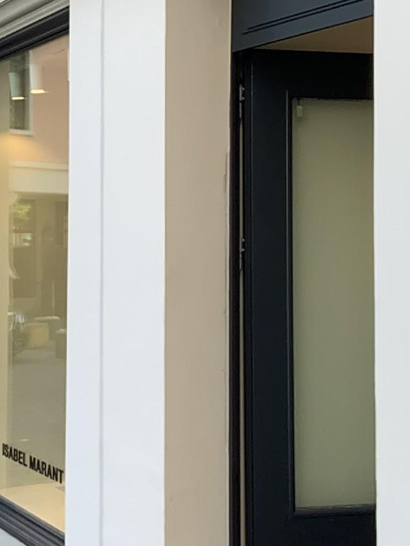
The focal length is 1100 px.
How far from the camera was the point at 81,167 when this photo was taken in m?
3.72

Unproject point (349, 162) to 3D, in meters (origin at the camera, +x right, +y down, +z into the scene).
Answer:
(0.50, -0.39, 3.88)

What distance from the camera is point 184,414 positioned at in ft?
11.6

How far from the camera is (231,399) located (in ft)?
12.0

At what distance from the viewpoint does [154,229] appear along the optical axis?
3.54 m

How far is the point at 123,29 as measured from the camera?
3610 mm

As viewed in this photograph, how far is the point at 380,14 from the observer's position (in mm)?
2582

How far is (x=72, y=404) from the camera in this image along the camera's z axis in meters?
3.76

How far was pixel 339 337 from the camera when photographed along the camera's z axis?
3.89 m

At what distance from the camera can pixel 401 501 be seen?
2565 millimetres

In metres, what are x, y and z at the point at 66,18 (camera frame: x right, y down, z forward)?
(-0.52, -0.96, 4.07)
